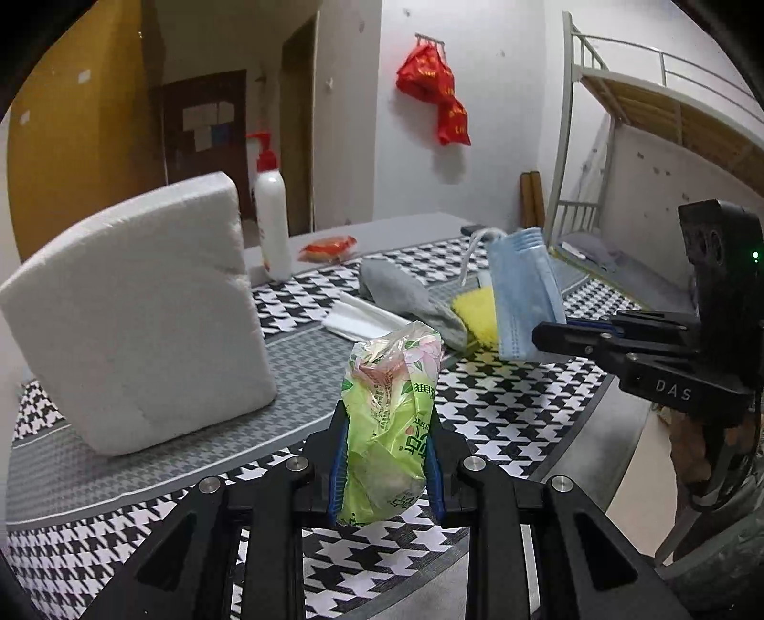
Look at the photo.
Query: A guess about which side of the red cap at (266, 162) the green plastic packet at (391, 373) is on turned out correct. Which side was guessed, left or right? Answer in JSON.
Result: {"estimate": "right"}
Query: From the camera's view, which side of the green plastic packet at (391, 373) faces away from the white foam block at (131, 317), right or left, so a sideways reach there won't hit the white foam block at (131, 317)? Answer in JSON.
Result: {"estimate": "right"}
